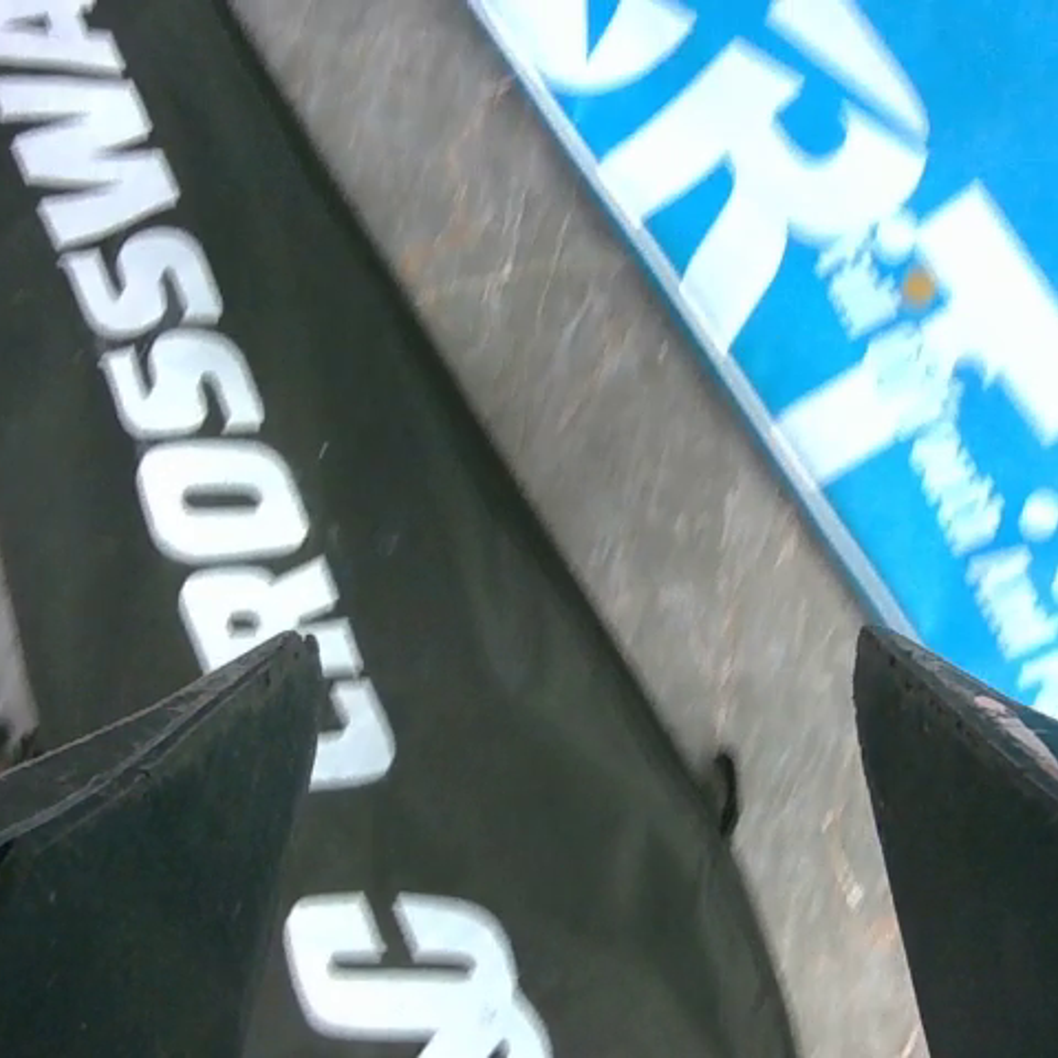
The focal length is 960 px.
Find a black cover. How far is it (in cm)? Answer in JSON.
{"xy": [199, 441], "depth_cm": 33.7}
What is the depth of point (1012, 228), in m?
0.345
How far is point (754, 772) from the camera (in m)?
0.349
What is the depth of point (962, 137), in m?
0.350
